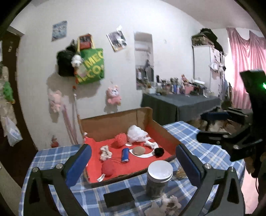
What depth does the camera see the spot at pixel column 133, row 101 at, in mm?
1449 mm.
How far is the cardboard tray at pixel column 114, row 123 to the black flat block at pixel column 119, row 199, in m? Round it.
0.36 m.
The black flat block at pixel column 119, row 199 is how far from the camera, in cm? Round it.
18 cm.
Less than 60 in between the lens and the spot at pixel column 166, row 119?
Yes.
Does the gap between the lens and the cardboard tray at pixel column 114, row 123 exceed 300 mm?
Yes.
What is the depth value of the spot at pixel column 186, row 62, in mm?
1593 mm.
